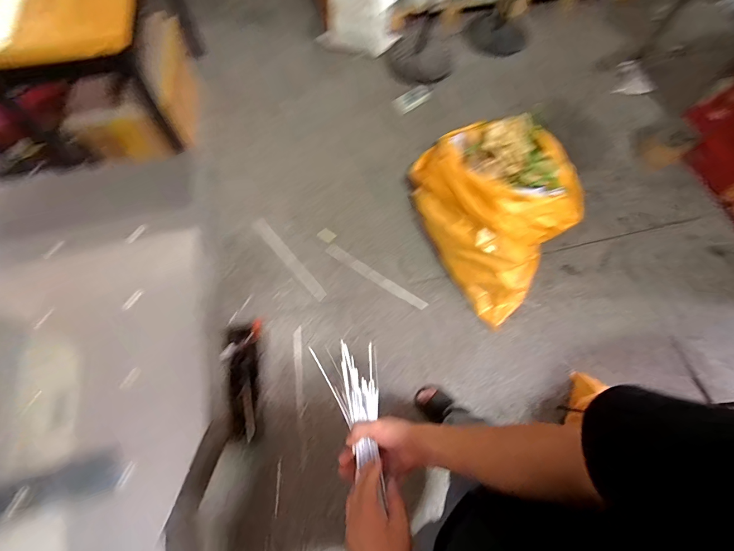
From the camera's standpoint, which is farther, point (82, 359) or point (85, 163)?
point (85, 163)

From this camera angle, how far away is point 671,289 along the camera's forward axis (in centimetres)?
150.7

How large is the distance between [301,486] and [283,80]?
2063 millimetres

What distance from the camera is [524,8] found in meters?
2.106

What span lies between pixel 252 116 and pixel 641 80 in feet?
7.011

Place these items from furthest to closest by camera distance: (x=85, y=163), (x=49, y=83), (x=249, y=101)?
(x=249, y=101)
(x=85, y=163)
(x=49, y=83)

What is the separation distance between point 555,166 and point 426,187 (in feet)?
1.871

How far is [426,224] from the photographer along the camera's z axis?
1550mm

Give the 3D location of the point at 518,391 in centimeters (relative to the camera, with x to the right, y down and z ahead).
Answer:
(58.9, 44.9, 137.5)

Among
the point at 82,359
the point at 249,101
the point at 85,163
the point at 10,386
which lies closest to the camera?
the point at 10,386

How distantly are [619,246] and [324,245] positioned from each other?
4.324ft

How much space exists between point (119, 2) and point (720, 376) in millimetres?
2465

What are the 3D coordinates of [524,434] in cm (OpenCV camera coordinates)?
(18.5, 18.7, 41.7)

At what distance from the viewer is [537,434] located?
0.410m

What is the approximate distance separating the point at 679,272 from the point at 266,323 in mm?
1769

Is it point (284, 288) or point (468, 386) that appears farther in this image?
point (284, 288)

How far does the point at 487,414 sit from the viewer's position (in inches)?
52.62

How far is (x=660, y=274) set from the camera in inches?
60.33

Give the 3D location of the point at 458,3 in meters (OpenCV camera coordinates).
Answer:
(0.557, -1.650, 2.152)

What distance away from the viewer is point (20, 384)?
888 millimetres

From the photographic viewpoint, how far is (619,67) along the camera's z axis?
6.013 feet

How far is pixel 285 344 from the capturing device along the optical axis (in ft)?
4.597
